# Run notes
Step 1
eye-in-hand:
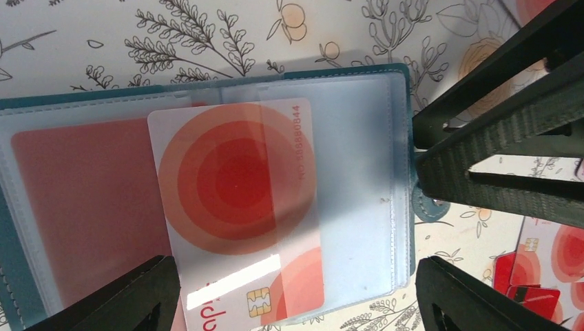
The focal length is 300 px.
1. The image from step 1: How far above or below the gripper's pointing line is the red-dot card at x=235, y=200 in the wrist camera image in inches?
0.6 up
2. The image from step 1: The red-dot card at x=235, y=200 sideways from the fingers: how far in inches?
0.9 to the left
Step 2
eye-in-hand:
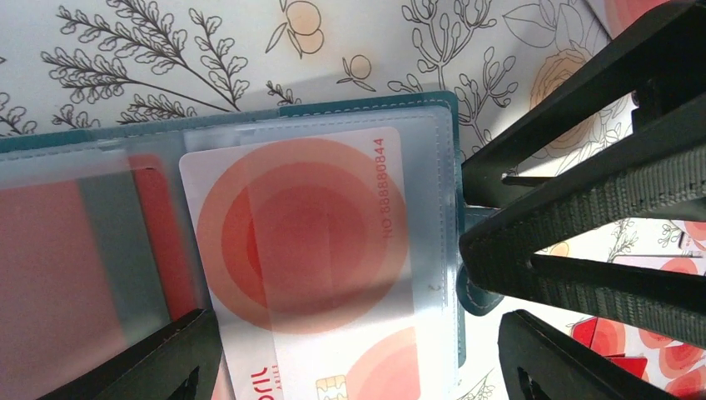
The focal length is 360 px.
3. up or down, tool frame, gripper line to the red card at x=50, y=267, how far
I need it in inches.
1.0 up
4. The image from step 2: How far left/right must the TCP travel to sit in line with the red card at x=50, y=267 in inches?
2.6 to the left
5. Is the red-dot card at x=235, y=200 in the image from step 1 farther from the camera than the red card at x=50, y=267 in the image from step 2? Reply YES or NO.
YES
